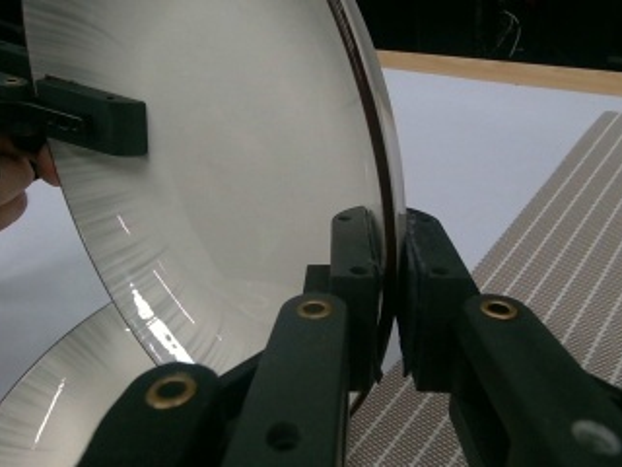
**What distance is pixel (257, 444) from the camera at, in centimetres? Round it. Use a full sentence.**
Along the camera's viewing axis, pixel (257, 444) is 5 cm out.

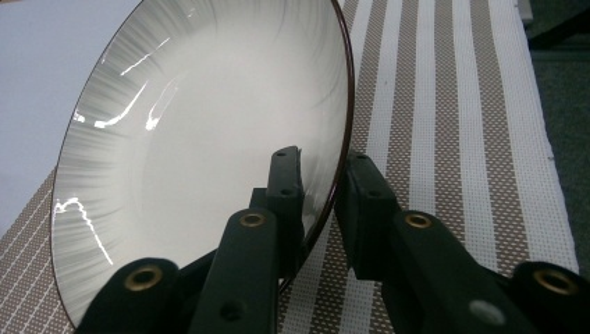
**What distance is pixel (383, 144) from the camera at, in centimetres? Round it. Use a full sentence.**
Along the camera's viewing axis, pixel (383, 144) is 16 cm out.

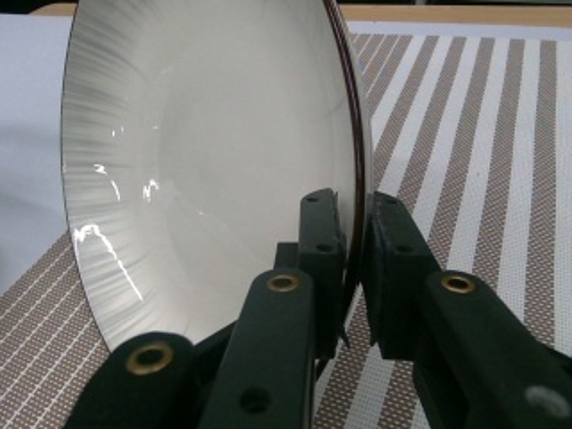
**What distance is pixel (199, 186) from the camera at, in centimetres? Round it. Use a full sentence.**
Along the camera's viewing axis, pixel (199, 186) is 17 cm out.

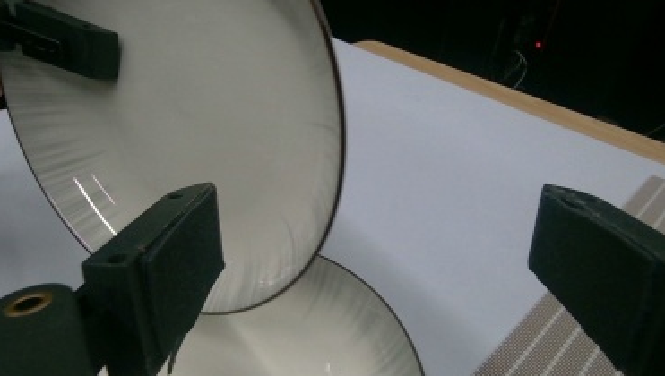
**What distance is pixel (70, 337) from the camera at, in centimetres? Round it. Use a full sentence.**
Along the camera's viewing axis, pixel (70, 337) is 5 cm out.

